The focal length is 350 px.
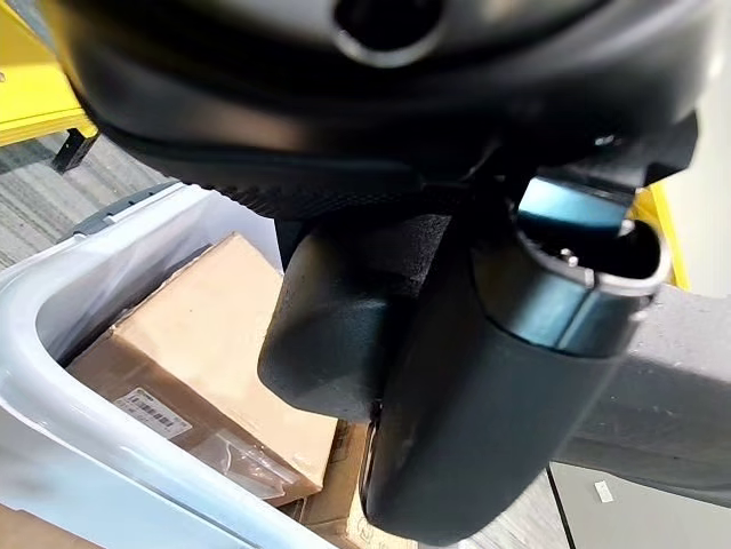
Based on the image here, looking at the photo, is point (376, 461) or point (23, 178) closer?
point (376, 461)

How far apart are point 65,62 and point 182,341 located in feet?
1.18

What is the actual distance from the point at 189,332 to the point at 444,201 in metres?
0.37

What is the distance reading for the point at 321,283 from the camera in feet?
0.30

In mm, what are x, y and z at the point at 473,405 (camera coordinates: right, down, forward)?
(17, 22, 66)

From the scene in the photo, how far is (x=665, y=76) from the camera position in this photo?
0.04 meters

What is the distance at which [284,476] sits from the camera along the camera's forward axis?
1.337ft

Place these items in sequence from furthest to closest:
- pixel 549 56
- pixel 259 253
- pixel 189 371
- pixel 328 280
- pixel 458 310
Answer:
pixel 259 253 → pixel 189 371 → pixel 328 280 → pixel 458 310 → pixel 549 56

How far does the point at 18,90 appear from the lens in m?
0.50

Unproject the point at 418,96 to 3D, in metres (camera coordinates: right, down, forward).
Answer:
(0.005, -0.026, 0.047)

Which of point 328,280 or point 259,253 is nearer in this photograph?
point 328,280

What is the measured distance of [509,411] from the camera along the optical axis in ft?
0.22

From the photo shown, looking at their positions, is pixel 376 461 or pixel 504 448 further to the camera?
pixel 376 461

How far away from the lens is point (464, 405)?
0.07 meters

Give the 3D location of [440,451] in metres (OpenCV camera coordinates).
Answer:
(0.012, 0.035, 0.075)

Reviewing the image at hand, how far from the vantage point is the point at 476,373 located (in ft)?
0.21

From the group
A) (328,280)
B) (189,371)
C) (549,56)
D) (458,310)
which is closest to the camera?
(549,56)

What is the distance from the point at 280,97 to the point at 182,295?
0.39m

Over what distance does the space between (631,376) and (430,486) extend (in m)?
0.06

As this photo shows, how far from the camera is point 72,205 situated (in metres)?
0.71

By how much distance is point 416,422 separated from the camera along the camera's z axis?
0.08 m

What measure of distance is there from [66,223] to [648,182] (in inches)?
36.45

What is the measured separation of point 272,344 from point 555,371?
76mm
